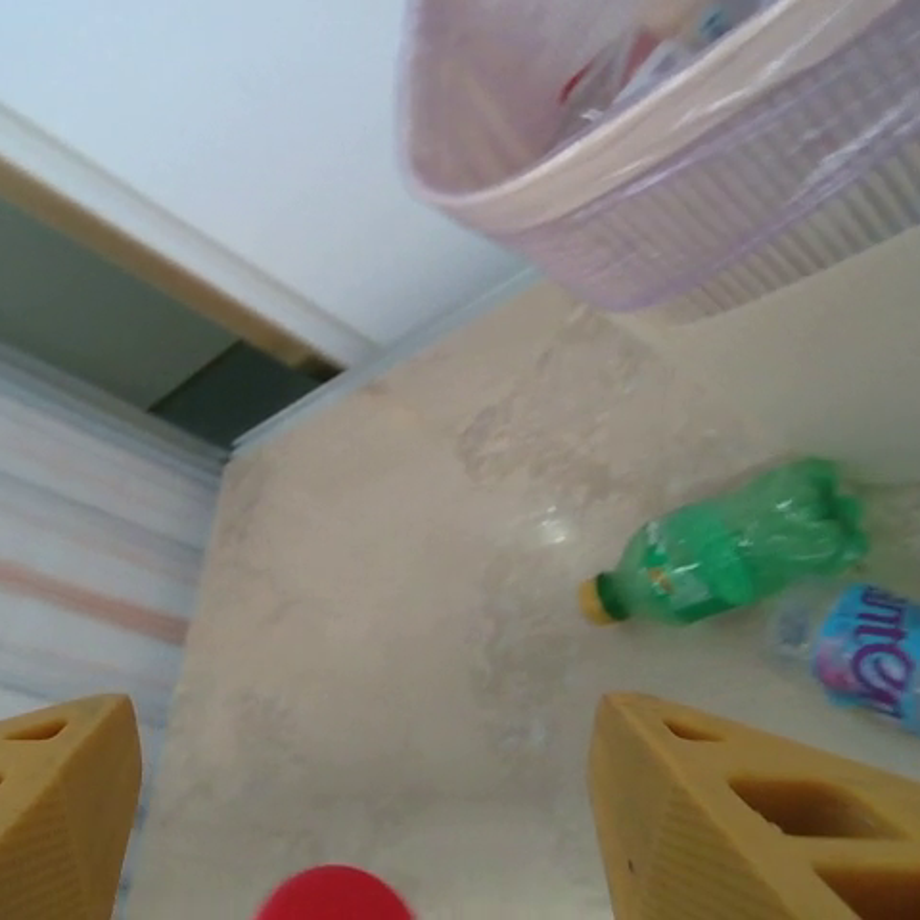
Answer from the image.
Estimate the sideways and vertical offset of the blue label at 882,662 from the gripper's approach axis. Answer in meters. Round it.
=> Right 0.21 m, down 0.14 m.
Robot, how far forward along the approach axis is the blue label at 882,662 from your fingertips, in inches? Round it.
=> 7 in.
